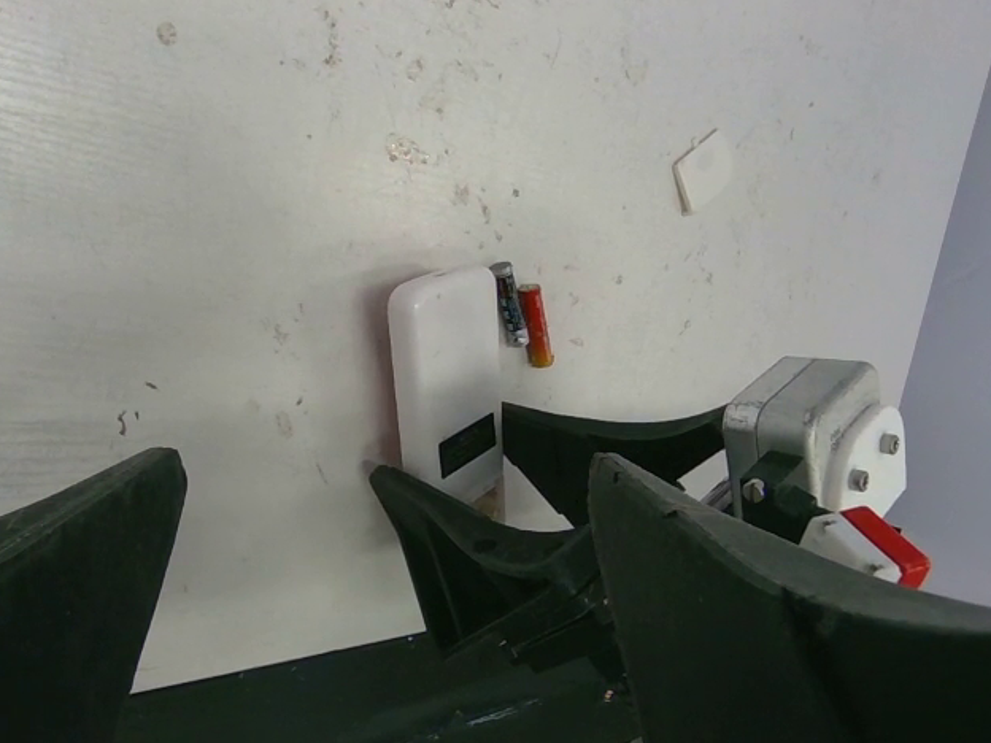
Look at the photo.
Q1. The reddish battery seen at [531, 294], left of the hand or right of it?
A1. Right

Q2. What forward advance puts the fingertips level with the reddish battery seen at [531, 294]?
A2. About 6.4 inches

